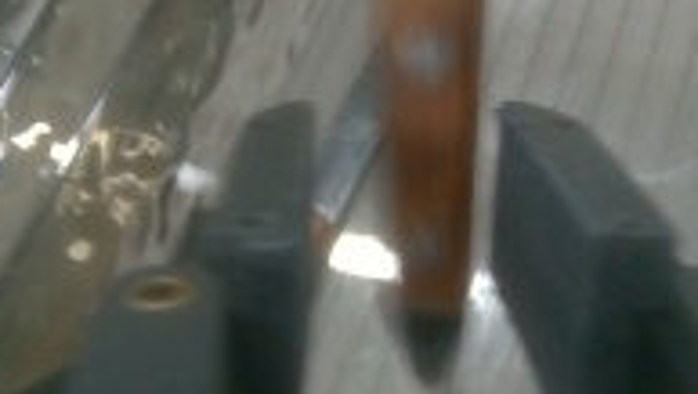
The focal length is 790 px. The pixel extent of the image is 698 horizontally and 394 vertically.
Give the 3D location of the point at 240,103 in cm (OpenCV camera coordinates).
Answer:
(-3.0, -2.6, 21.4)

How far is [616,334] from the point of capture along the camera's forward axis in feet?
0.25

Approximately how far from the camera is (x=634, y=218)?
0.08 meters

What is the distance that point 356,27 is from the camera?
24.2 centimetres

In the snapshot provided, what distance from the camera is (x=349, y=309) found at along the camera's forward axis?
21.4 centimetres

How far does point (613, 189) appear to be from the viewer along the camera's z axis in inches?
3.21

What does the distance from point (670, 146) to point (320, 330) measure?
0.11 metres

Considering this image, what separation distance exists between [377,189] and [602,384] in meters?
0.15

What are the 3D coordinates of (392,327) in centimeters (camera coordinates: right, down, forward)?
(1.1, 3.4, 21.1)

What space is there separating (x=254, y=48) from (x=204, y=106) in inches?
1.00

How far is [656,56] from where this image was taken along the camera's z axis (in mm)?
223

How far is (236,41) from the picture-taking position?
0.666ft

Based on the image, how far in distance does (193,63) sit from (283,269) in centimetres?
12.3

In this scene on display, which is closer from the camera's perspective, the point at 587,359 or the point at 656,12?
the point at 587,359

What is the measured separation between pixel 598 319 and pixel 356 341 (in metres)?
0.14

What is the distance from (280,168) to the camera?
90 mm

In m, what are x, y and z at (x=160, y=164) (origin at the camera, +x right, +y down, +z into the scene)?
(-0.045, -0.008, 0.187)

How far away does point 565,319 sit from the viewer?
0.08 meters

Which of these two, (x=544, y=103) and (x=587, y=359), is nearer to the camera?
(x=587, y=359)

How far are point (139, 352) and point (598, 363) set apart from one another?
0.04 meters
